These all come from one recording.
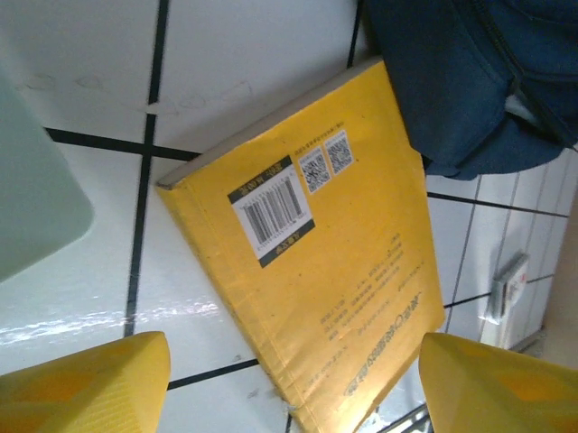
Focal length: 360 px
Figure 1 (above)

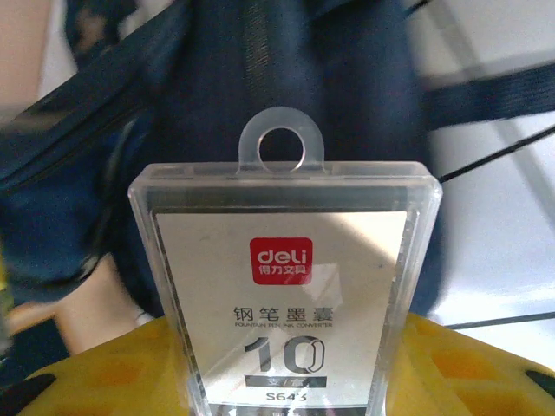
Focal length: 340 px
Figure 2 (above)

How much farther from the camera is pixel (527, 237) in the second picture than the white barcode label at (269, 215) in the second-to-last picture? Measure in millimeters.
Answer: 44 mm.
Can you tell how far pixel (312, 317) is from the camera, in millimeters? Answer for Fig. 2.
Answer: About 77 mm.
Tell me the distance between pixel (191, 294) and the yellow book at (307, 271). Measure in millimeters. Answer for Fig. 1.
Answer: About 56 mm.
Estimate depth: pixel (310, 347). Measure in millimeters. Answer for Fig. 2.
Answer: About 81 mm.
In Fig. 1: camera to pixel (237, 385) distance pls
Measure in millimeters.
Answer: About 181 mm.
